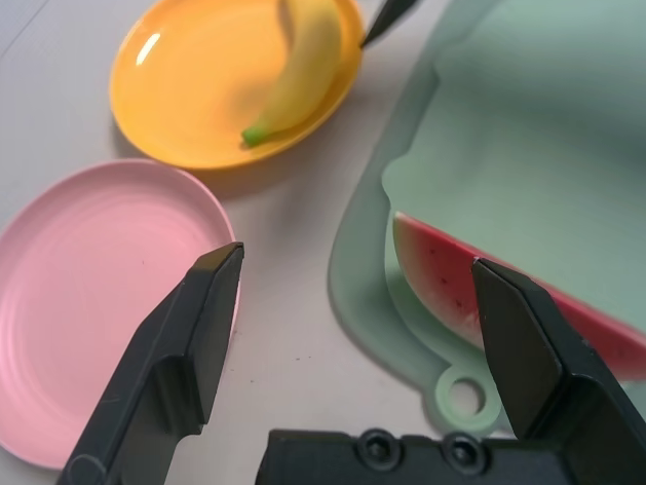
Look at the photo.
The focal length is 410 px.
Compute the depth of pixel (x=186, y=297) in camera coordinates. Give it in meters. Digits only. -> 0.093
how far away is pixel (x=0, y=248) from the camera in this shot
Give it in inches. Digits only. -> 11.0
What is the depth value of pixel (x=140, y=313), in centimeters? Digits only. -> 25.9
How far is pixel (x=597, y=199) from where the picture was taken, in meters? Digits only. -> 0.228
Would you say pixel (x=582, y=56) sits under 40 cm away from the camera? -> Yes.
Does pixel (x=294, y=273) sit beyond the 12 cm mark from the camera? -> Yes.
